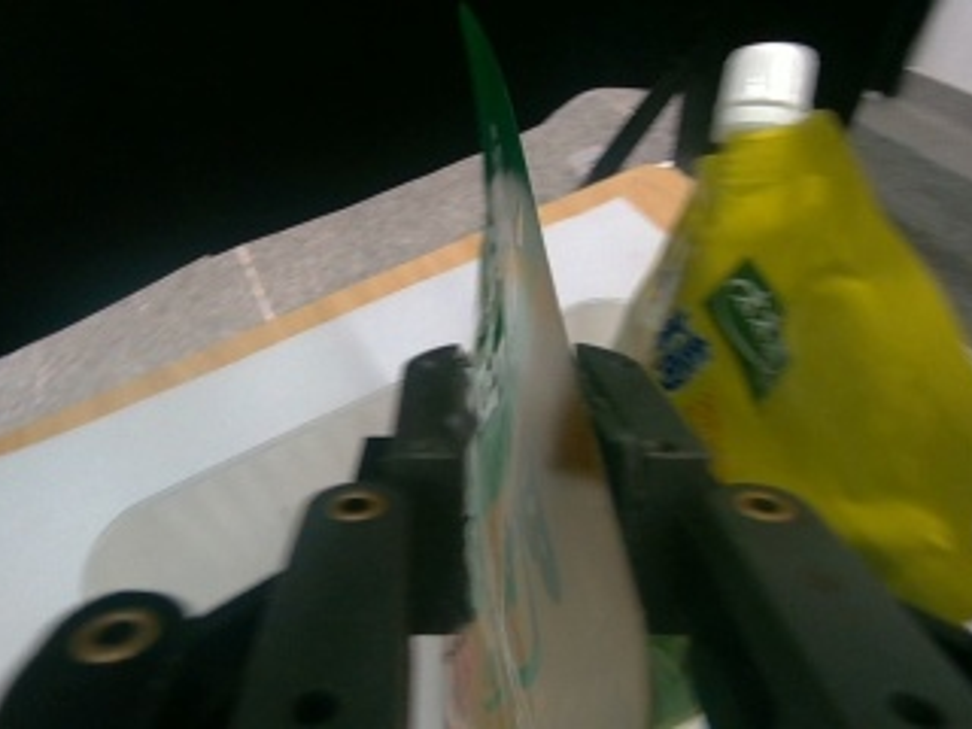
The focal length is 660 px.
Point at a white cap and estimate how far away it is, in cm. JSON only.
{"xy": [766, 77], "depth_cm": 16.3}
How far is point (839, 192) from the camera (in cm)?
13.0
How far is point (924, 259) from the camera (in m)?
1.230
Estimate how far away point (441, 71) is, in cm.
118.4
